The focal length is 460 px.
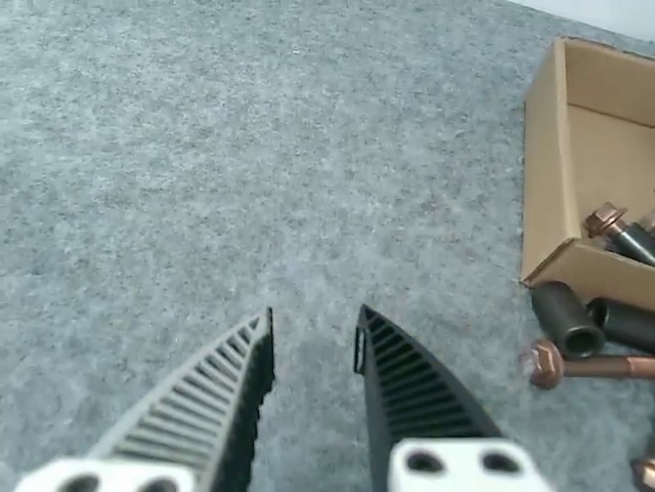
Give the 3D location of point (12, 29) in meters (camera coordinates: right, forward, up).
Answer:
(-0.181, 0.266, 0.127)

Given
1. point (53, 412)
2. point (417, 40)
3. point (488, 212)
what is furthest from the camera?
point (417, 40)

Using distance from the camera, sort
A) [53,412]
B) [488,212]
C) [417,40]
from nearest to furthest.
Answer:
1. [53,412]
2. [488,212]
3. [417,40]

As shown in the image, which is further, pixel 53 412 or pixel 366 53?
pixel 366 53

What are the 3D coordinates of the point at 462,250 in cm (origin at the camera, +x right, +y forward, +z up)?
(6.5, 22.0, -0.1)

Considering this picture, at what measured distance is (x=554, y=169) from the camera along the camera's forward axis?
22.5cm

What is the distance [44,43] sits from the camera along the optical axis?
0.262 m

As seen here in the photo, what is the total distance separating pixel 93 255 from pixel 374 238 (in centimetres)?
12.5

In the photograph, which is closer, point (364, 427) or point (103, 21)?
point (364, 427)

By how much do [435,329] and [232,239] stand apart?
99 millimetres

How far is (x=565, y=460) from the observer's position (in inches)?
7.06

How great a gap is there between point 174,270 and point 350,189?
9.3 centimetres

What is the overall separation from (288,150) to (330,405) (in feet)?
0.419

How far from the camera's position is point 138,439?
0.079 m

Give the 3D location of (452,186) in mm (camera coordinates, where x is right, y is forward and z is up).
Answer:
(67, 243, 33)

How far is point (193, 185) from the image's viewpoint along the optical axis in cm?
22.4

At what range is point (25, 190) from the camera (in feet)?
0.699

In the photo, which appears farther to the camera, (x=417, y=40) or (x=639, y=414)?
(x=417, y=40)

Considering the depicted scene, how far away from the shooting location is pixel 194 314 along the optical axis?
0.191 m

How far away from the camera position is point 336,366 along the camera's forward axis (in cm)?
18.8

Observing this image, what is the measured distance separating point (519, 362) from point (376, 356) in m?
0.101

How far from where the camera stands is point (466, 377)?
0.627 ft

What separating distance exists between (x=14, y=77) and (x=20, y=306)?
13.8 centimetres
